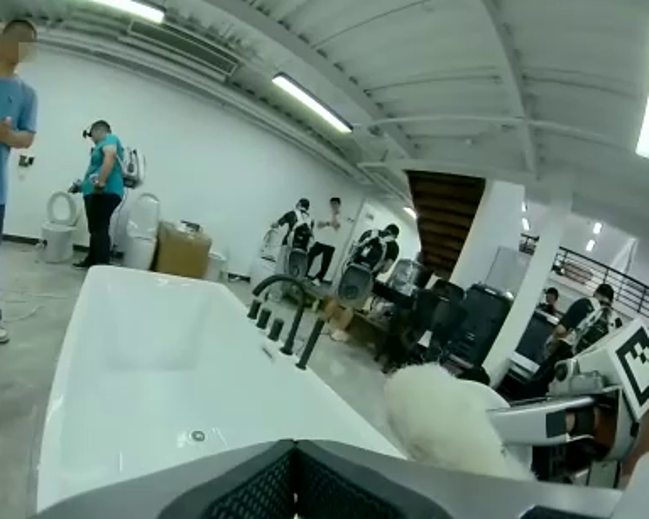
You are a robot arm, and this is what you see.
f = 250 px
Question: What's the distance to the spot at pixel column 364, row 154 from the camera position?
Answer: 4.53 metres

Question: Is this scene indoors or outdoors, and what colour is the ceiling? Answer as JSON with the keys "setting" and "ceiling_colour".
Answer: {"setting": "indoors", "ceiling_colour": "white"}

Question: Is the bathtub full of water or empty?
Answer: The bathtub is empty.

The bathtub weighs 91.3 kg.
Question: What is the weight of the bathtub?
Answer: 91.3 kg

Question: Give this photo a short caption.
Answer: Robot beside a bathtub in a busy workshop

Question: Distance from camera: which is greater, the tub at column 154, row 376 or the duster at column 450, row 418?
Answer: the tub

